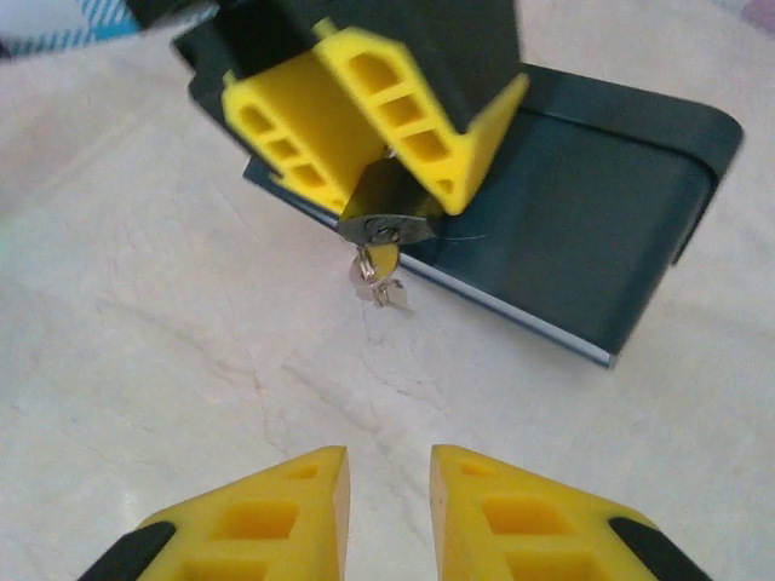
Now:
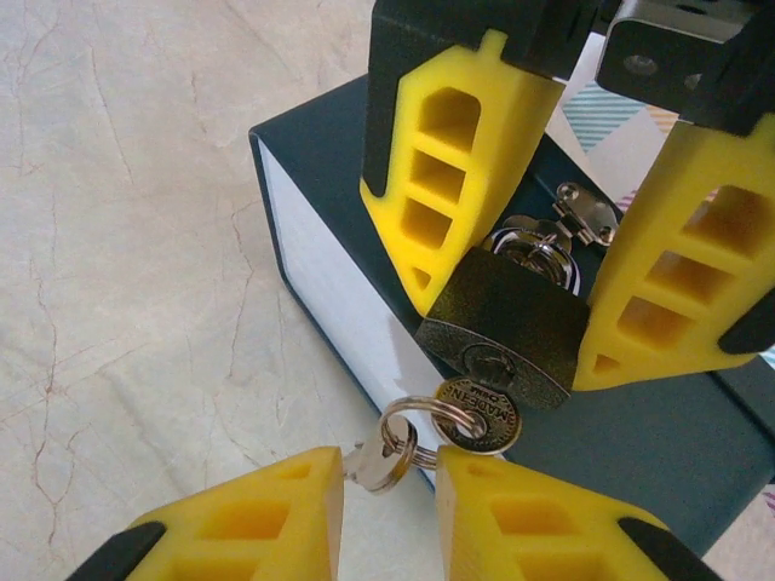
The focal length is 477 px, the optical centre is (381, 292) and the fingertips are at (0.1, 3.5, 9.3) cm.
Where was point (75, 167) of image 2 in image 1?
[225, 248]
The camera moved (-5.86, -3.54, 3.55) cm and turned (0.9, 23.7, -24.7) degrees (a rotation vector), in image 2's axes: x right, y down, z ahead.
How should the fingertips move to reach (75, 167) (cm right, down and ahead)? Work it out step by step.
Match in image 1: (225, 248)
Lens distortion: small
Corrected for the turn = (225, 248) rotated by (-0.9, -23.7, 24.7) degrees = (8, 119)
Parallax in x = 8 − 75 = -67 px
Pixels from centre = 8 − 381 = -373 px
Depth = (focal length × move right − pixels from centre × move ahead) ÷ parallax = (477 × (-5.86) − (-373) × 3.55) ÷ (-67) = (-2795.22 − (-1324.15)) ÷ (-67) = -1471.07 ÷ (-67) = 22.0 cm
Right of the camera ≈ -14.3 cm
Down from the camera ≈ -5.8 cm
From the fingertips = (right, down, depth) − fingertips = (-14.3, -5.8, 22.0) − (0.1, 3.5, 9.3) = (-14.4, -9.3, 12.7) cm
Between the fingers? no
